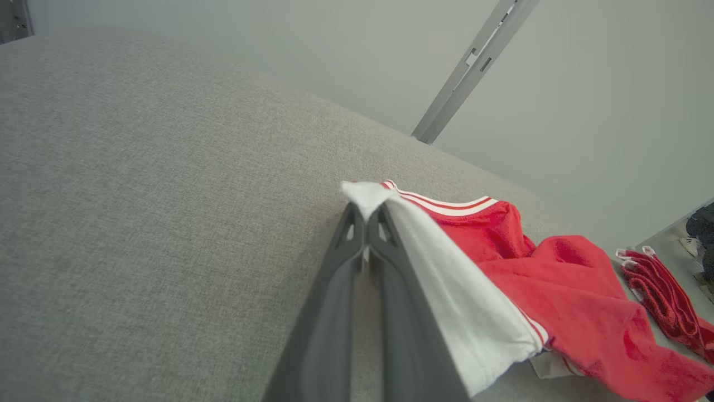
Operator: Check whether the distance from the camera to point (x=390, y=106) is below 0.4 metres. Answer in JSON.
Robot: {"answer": false}
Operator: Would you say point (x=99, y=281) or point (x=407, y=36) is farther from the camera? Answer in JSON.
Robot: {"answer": "point (x=407, y=36)"}
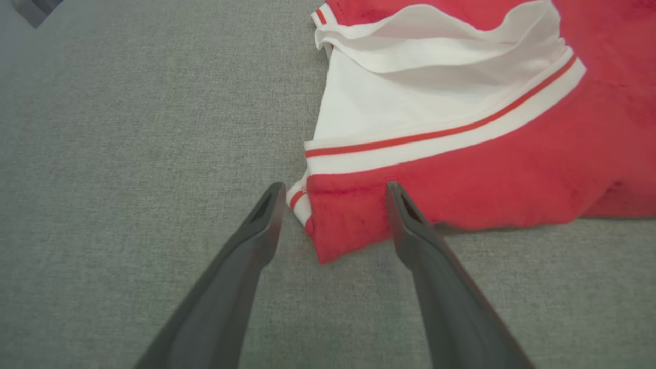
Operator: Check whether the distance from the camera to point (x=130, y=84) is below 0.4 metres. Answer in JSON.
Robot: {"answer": true}
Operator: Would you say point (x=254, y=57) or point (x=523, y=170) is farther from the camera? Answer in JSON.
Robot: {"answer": "point (x=254, y=57)"}
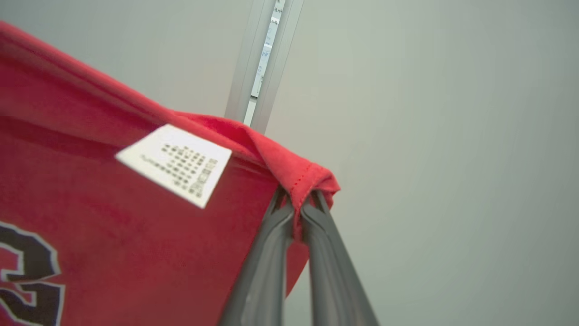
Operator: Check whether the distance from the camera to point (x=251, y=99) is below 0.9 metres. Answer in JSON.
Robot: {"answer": true}
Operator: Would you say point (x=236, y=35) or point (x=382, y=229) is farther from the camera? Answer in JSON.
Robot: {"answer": "point (x=382, y=229)"}
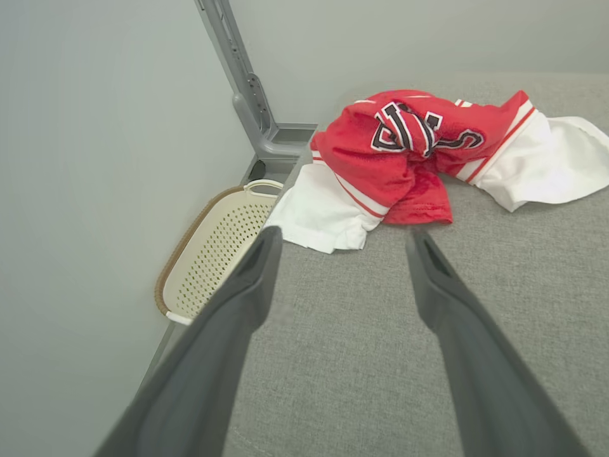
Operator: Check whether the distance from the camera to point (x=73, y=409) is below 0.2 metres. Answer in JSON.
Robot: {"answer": false}
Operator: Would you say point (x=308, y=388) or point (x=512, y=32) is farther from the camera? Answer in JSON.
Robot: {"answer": "point (x=512, y=32)"}
